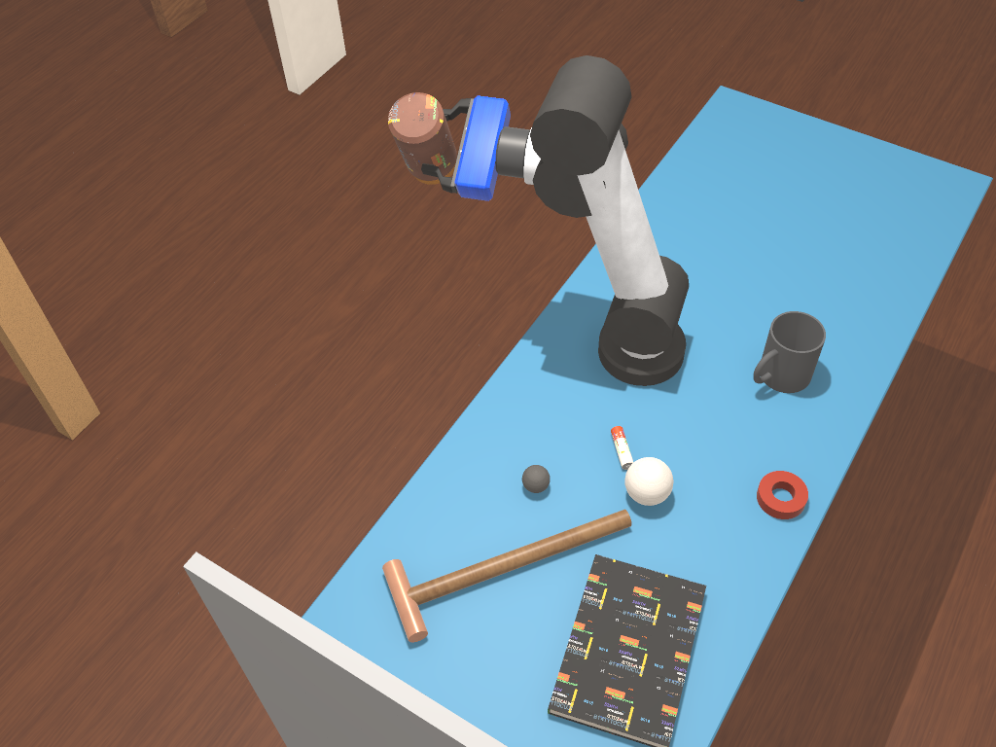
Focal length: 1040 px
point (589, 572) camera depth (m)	1.37
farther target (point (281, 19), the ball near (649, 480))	point (281, 19)
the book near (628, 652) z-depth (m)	1.30
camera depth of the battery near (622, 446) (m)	1.49
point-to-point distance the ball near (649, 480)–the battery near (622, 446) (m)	0.10
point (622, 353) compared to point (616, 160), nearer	point (616, 160)
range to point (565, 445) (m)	1.52
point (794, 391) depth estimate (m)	1.56
